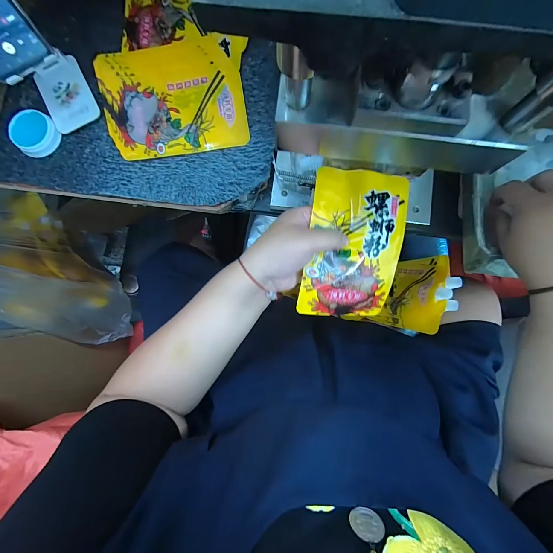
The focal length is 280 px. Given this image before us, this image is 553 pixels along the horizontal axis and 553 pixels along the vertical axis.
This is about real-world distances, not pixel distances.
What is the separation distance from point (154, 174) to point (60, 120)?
5.98 inches

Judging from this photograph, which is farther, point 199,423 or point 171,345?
point 199,423

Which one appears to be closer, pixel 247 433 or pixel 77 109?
pixel 247 433

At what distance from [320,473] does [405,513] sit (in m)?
0.067

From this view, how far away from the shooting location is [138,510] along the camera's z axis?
0.190 meters

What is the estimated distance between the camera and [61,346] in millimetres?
620

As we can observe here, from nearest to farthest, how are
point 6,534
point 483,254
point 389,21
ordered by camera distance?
point 389,21 → point 6,534 → point 483,254

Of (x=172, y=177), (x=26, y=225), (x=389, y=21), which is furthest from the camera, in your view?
(x=26, y=225)

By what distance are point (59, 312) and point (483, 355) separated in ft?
2.844

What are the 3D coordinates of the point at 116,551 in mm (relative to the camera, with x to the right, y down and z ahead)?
(-95, 162, 165)

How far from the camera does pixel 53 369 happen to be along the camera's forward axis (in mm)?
598

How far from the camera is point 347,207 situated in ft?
1.086

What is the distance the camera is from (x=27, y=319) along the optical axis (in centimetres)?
58.1

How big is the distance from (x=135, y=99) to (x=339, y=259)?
0.360 metres

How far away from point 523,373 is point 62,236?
930 millimetres

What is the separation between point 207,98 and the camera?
392mm

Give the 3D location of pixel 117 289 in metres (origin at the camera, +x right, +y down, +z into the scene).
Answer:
(-0.439, 0.035, 0.769)

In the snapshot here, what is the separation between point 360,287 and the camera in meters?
0.341

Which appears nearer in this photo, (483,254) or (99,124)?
(483,254)

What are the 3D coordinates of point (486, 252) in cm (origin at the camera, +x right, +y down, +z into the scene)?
(24.7, -2.8, 32.9)

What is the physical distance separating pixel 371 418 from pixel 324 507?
10.1 cm

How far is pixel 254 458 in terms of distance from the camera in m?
0.231

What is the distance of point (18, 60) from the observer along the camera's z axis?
31.9 centimetres
